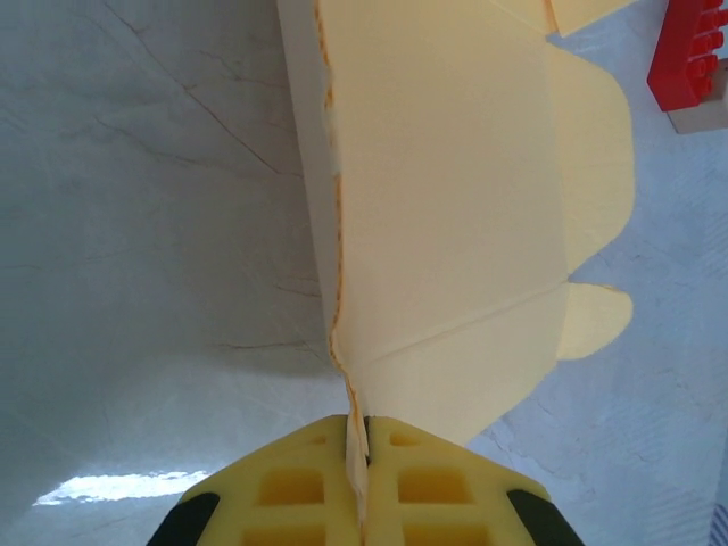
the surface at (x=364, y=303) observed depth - 13.7 cm.
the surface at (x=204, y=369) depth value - 11.6 cm.
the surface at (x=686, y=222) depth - 32.4 cm.
